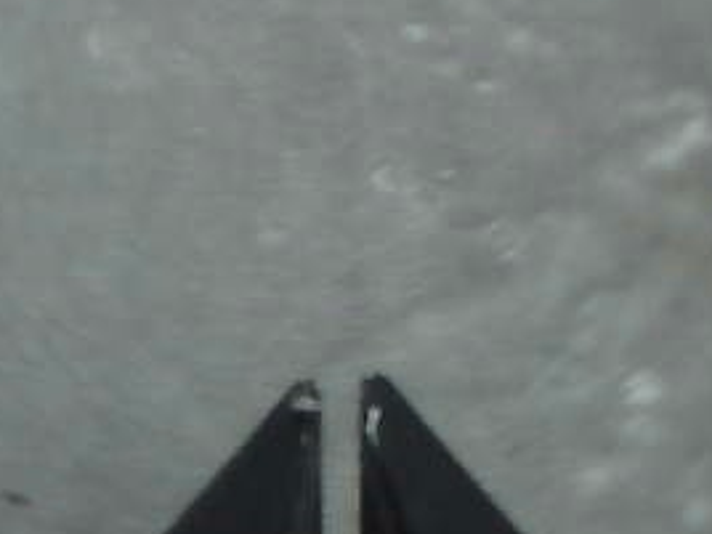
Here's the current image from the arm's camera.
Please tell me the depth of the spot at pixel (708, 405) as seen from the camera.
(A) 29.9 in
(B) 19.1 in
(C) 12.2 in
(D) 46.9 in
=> (C)
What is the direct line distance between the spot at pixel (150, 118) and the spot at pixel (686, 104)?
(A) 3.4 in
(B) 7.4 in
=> (B)
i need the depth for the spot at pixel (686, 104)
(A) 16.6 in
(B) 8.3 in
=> (A)
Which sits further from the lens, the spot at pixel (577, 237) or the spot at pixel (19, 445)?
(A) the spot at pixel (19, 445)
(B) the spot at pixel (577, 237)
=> (B)
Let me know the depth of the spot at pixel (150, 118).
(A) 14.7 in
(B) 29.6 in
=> (A)
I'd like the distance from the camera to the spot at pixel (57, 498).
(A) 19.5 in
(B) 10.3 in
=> (B)
